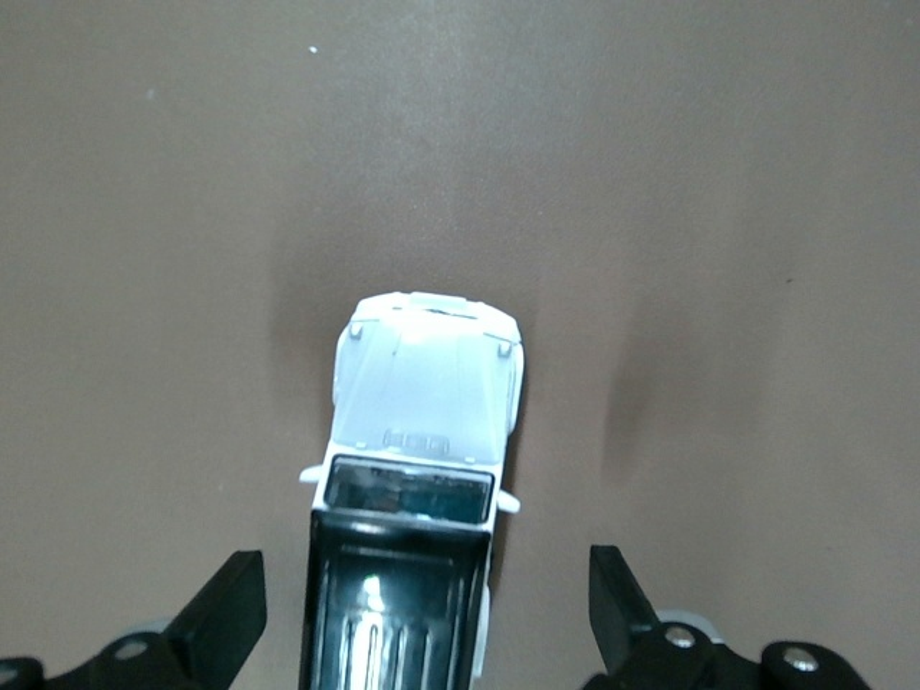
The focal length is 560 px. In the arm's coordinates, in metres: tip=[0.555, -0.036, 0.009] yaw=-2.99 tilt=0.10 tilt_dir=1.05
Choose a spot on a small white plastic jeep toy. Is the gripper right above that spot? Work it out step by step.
Small white plastic jeep toy: at (429, 365)
Where the gripper would land: (429, 561)
Error right in the image ≈ 0.003 m
Error up in the image ≈ 0.060 m
Image right, in the arm's axes = (cos(yaw), sin(yaw)) = (cos(-2.99), sin(-2.99)) = (-0.989, -0.151)
Image up, in the arm's axes = (-sin(yaw), cos(yaw)) = (0.151, -0.989)
Move = error right × image right + error up × image up = 0.003 × (-0.989, -0.151) + 0.060 × (0.151, -0.989) = (0.006, -0.060) m
Goal = tip + move = (0.555, -0.036) + (0.006, -0.060) = (0.561, -0.096) m
Distance to move = √(0.006² + (-0.060)²) = 0.060 m
Lined up (within 0.02 m)? 0.060 ≥ 0.02, so no
